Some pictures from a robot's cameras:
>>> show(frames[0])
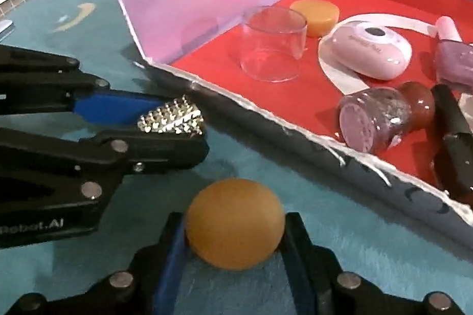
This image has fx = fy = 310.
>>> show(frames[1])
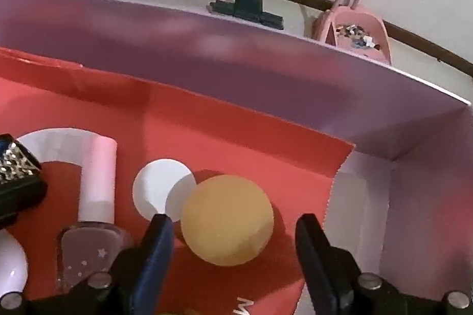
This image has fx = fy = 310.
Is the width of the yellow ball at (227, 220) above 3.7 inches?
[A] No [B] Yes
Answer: A
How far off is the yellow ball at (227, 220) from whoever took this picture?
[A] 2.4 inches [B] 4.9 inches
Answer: B
